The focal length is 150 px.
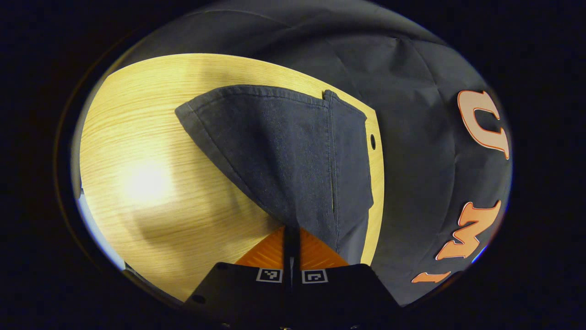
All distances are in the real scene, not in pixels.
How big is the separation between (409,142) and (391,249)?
0.676 meters

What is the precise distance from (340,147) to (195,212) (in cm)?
26.7

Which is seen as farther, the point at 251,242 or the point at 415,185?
the point at 415,185

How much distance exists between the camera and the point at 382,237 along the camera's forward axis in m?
0.633

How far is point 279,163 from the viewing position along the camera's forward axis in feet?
0.559

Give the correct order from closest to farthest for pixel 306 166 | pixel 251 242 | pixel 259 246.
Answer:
pixel 259 246 < pixel 251 242 < pixel 306 166

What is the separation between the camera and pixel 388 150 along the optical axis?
587 millimetres

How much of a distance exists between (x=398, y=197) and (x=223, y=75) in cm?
80.0

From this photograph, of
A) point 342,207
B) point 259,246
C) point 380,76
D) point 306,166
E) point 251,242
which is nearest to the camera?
point 259,246

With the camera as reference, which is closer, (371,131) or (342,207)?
(342,207)

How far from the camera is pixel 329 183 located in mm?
246

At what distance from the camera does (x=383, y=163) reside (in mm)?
618

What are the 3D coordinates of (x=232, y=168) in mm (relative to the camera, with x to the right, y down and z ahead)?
(-60, 1, 138)

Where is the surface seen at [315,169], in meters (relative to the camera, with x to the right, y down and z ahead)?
(0.035, 0.004, 0.221)

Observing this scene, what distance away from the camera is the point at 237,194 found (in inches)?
5.83

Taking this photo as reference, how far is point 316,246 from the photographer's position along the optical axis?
102 mm

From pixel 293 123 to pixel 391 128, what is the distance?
602 millimetres

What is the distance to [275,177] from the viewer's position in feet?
0.552

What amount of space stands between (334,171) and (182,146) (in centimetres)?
23.7

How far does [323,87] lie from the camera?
272mm

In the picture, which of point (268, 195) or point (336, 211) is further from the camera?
point (336, 211)

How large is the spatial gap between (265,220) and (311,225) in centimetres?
7.9

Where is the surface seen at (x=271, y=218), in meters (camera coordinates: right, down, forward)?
(-0.027, 0.074, 0.175)
